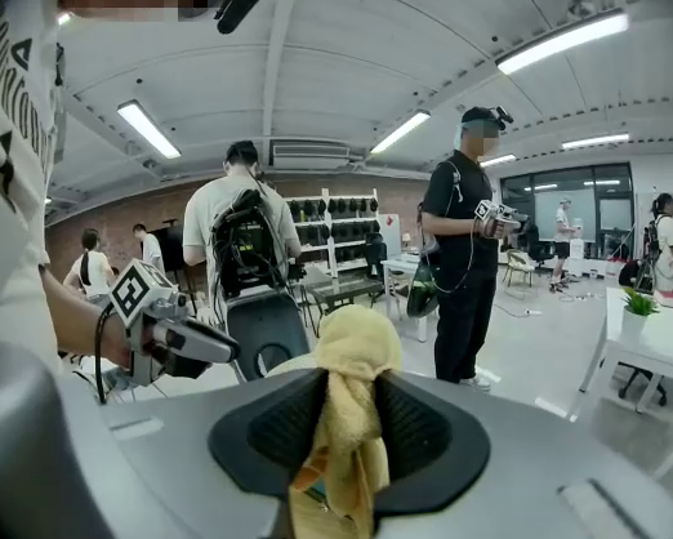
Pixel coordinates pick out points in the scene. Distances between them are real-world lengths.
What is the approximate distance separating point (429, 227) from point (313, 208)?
2.750m

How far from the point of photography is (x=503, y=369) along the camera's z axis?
3.953 ft

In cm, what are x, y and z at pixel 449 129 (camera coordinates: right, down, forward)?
(201.9, -260.1, 278.1)

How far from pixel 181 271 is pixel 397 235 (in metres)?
4.248

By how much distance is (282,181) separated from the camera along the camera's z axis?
365.7cm

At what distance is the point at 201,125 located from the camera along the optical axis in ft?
6.701

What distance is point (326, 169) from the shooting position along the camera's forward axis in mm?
3894

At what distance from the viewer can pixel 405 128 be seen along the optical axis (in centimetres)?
221.1

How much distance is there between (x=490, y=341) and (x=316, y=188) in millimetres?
3908

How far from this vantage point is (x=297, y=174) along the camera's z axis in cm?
373.0

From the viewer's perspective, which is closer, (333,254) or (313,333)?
(313,333)

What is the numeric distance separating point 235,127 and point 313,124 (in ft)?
3.821

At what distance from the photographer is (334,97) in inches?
79.66

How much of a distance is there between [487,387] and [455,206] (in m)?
1.308

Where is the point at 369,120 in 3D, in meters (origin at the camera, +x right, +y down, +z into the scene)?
(0.478, -2.356, 2.611)

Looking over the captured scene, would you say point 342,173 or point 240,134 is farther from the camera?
point 342,173

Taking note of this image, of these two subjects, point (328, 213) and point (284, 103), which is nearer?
point (284, 103)

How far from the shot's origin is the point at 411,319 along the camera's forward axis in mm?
2467

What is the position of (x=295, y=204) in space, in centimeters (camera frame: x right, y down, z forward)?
(-71.1, -112.7, 327.4)

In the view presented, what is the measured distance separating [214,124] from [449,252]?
3208 millimetres

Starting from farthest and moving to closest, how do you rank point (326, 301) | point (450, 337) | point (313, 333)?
point (313, 333)
point (326, 301)
point (450, 337)

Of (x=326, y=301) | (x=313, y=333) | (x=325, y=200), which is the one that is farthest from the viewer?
(x=325, y=200)

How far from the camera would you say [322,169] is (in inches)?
152.46
